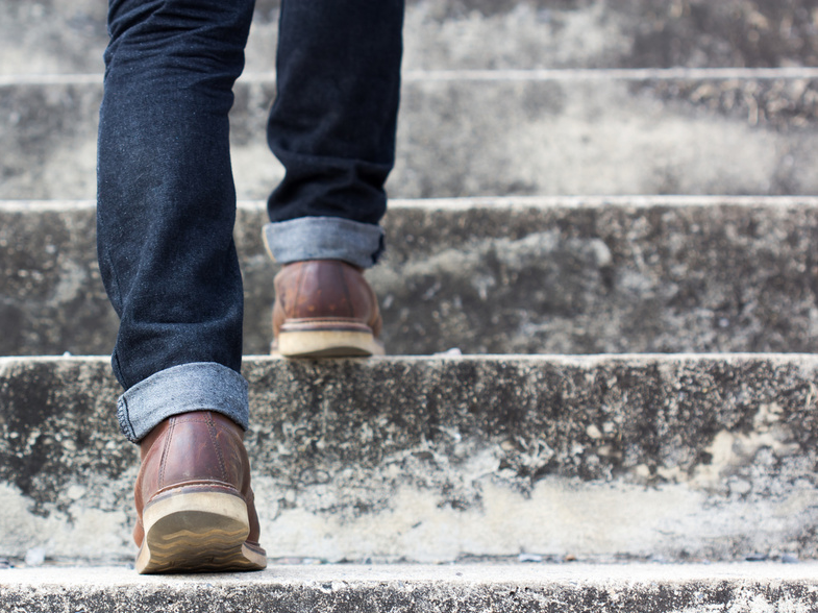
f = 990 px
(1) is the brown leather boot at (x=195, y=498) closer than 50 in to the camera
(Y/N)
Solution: Y
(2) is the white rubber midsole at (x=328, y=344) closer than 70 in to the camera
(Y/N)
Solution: Y
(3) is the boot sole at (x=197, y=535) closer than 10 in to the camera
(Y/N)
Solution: N
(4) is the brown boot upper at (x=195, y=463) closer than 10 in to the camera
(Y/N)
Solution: N
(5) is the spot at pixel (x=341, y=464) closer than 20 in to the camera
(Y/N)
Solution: N
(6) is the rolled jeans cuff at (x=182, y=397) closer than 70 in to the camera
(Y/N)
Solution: Y
